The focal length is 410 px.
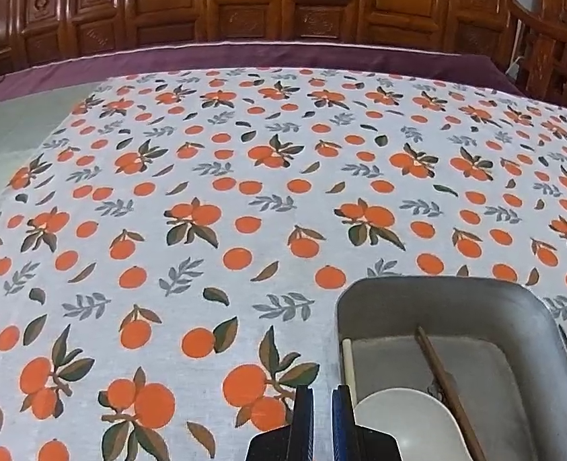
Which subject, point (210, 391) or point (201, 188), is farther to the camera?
point (201, 188)

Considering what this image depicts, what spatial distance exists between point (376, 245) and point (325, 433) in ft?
0.503

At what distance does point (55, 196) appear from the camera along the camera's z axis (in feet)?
1.205

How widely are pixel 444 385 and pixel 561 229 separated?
0.751 feet

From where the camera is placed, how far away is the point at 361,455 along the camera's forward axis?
3.19 inches

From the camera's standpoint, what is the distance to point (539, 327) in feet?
0.647

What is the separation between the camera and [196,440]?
195 mm

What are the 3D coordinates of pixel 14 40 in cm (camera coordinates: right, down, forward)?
(-97.5, -72.6, 115.1)

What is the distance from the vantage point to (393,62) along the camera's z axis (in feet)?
3.311

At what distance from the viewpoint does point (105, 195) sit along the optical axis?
1.186 ft

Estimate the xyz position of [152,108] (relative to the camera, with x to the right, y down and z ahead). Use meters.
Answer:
(-0.172, -0.163, 0.508)

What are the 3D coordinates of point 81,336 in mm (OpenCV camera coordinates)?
(-136, 64, 245)

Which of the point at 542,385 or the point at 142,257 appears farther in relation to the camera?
the point at 142,257

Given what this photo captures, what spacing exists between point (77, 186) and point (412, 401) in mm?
356

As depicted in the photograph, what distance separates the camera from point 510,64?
3.413 feet

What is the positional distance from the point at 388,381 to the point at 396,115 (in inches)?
14.22

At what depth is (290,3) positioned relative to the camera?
1105 mm

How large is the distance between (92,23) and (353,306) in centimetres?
136.0

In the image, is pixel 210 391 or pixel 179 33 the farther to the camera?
pixel 179 33

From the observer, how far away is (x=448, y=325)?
0.232 metres

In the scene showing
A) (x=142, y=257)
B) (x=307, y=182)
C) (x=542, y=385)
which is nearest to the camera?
(x=542, y=385)

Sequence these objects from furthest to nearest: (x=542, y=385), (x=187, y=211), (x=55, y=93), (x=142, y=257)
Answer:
(x=55, y=93), (x=187, y=211), (x=142, y=257), (x=542, y=385)

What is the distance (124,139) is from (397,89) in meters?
0.370
